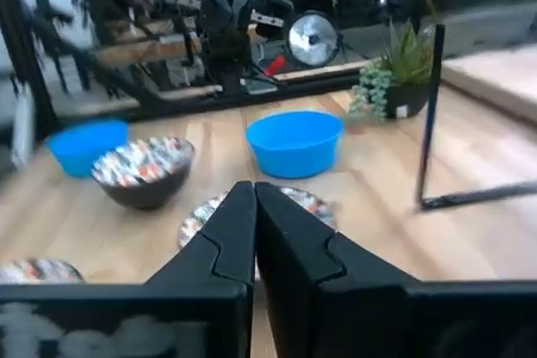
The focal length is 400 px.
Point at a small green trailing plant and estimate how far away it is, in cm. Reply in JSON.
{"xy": [401, 68], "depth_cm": 54.4}
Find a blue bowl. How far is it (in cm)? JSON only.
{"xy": [292, 137], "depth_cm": 53.2}
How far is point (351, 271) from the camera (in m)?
0.061
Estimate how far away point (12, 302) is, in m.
0.033
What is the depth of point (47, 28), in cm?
69.9
